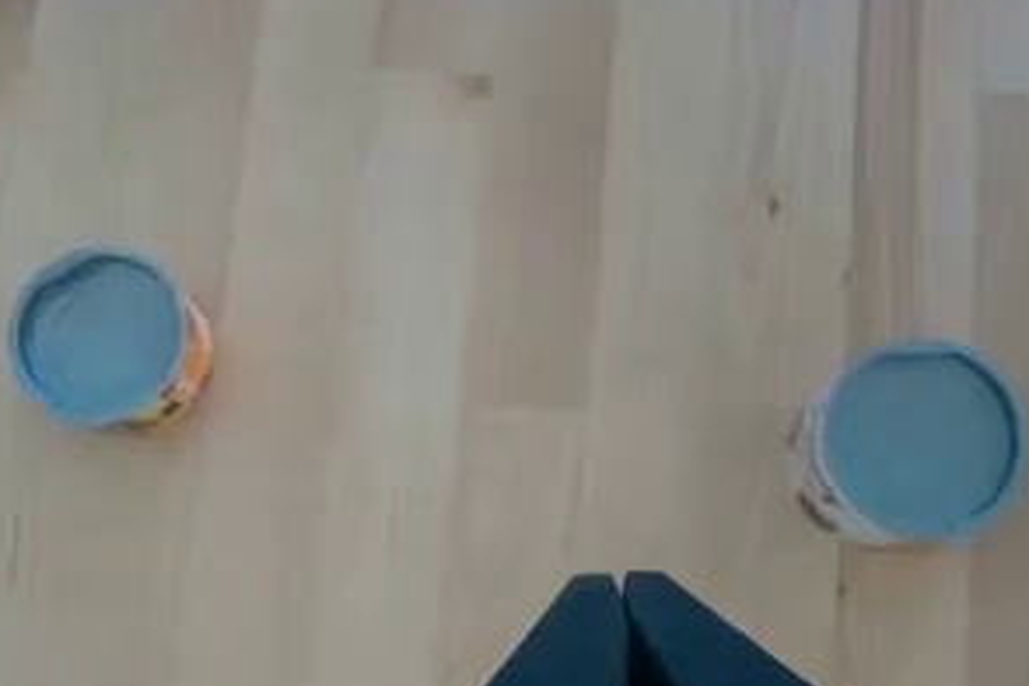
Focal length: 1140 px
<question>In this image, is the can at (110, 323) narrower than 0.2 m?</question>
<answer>Yep.</answer>
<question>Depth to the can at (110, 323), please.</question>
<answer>The can at (110, 323) sits about 0.404 m away.</answer>
